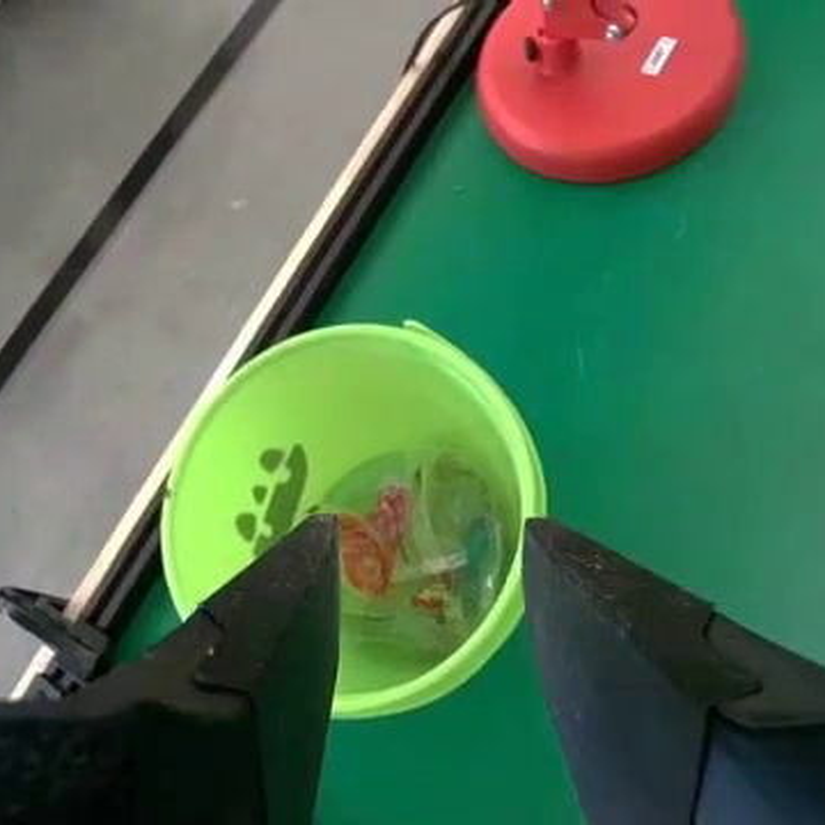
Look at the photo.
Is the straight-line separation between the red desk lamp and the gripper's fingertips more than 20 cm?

yes

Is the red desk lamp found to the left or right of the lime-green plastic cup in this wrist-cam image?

right

